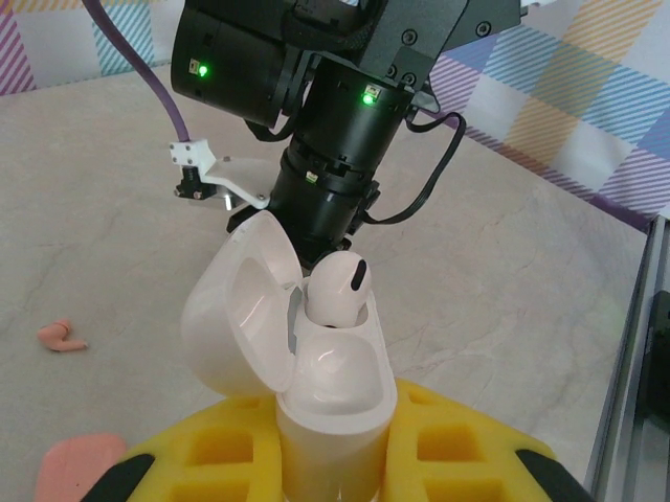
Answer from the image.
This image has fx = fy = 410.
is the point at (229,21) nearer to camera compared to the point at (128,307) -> Yes
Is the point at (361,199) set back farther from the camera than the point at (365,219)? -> No
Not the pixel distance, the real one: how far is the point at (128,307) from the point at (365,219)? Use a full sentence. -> The distance separating the point at (128,307) and the point at (365,219) is roughly 201 mm.
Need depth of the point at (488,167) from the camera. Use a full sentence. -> From the viewpoint of this photo, the point at (488,167) is 624 mm away.
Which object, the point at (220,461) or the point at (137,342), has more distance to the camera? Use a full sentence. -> When the point at (220,461) and the point at (137,342) are compared by camera distance, the farther is the point at (137,342).
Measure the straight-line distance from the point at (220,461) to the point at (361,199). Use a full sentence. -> The real-world distance between the point at (220,461) and the point at (361,199) is approximately 209 mm.
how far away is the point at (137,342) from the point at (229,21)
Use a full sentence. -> A string stretched from the point at (229,21) to the point at (137,342) would measure 232 mm.
